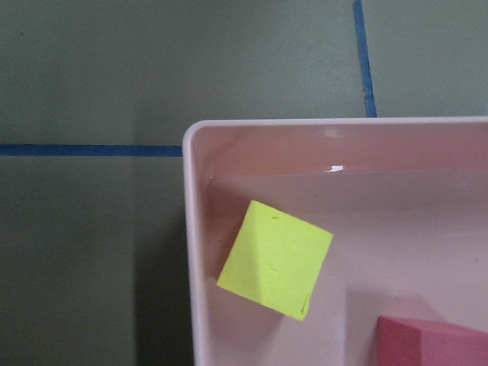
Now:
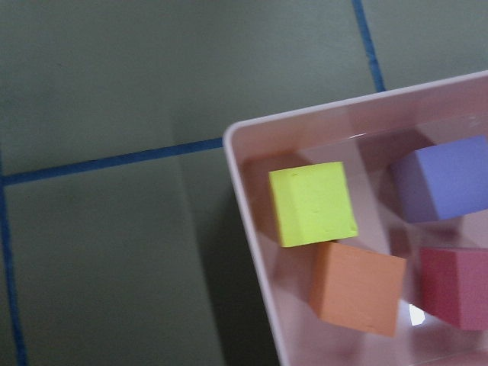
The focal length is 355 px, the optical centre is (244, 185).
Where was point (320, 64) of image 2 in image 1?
[313, 89]
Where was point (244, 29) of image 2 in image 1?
[237, 36]
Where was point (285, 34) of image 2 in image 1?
[280, 51]
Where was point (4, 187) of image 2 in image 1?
out of view
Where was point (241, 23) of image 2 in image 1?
[235, 29]
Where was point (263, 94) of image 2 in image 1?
[246, 108]
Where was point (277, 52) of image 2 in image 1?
[268, 67]
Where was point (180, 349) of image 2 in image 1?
out of view
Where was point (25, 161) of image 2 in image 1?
out of view
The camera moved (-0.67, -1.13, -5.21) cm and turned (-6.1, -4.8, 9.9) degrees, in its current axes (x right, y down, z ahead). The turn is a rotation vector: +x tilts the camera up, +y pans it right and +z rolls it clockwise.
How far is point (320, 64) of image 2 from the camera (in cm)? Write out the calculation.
Same point in image 1: (313, 89)
Lens distortion: small
Corrected for the turn = (313, 89) rotated by (6.1, 4.8, -9.9) degrees = (325, 31)
Parallax in y = 31 - 64 = -33 px
Pixels from centre = 31 - 185 = -154 px
Depth = (focal length * move down - pixels from centre * move ahead) / parallax = (355 * (-1.13) - (-154) * (-5.21)) / (-33) = (-401.15 - 802.34) / (-33) = -1203.49 / (-33) = 36.5 cm
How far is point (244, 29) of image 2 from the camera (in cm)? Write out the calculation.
Same point in image 1: (237, 36)
Lens distortion: small
Corrected for the turn = (237, 36) rotated by (6.1, 4.8, -9.9) degrees = (237, -9)
Parallax in y = -9 - 29 = -38 px
Pixels from centre = -9 - 185 = -194 px
Depth = (focal length * move down - pixels from centre * move ahead) / parallax = (355 * (-1.13) - (-194) * (-5.21)) / (-38) = (-401.15 - 1010.74) / (-38) = -1411.89 / (-38) = 37.2 cm
